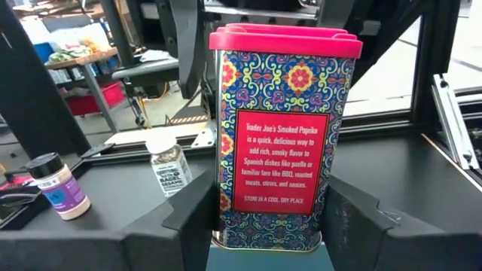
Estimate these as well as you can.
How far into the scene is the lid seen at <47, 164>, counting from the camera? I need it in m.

About 0.38 m

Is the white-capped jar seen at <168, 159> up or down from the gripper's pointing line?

Down

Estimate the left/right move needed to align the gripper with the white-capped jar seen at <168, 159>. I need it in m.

Left by 0.12 m

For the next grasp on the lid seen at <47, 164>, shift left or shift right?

Left

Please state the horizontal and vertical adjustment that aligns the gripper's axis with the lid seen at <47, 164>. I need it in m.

Left by 0.32 m / down by 0.11 m

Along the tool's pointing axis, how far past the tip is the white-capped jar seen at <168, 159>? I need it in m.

About 0.24 m

